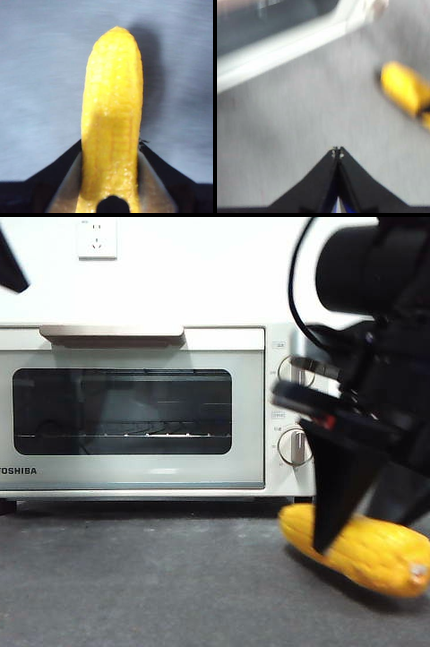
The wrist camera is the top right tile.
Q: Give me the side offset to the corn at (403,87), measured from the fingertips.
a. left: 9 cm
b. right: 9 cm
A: b
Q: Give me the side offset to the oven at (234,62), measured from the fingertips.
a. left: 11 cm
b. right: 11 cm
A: a
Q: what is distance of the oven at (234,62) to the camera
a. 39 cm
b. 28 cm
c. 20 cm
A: b
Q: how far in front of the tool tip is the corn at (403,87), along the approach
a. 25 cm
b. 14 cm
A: a
